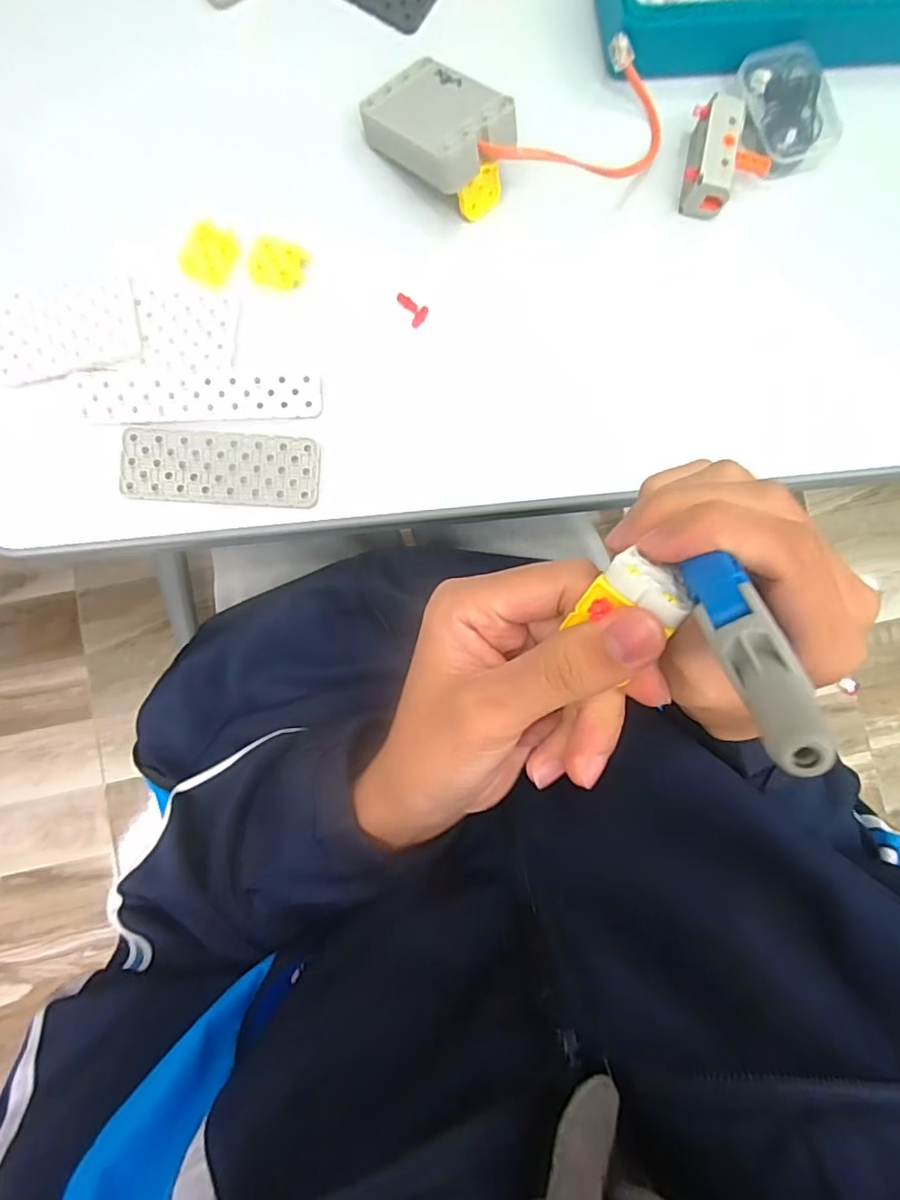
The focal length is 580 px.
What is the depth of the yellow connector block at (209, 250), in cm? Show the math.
Opposite edges: (226, 228), (198, 284)
Physical size ~ 3.3 cm
Size in pixels = sqrt((226 - 198)**2 + (284 - 228)**2) = 63 px
Distance = focal length * physical size / size in pixels = 580 * 3.3 / 63 = 30.4 cm
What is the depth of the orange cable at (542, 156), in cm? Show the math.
Opposite edges: (483, 161), (631, 45)
Physical size ~ 10.1 cm
Size in pixels = sqrt((631 - 483)**2 + (161 - 45)**2) = 188 px
Distance = focal length * physical size / size in pixels = 580 * 10.1 / 188 = 31.2 cm
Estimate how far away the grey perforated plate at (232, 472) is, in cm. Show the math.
Opposite edges: (120, 460), (320, 473)
Physical size ~ 10.4 cm
Size in pixels = sqrt((320 - 120)**2 + (473 - 460)**2) = 200 px
Distance = focal length * physical size / size in pixels = 580 * 10.4 / 200 = 30.2 cm
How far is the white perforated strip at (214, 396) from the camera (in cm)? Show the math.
Opposite edges: (78, 396), (322, 396)
Physical size ~ 12.7 cm
Size in pixels = 322 - 78 = 244 px
Distance = focal length * physical size / size in pixels = 580 * 12.7 / 244 = 30.2 cm
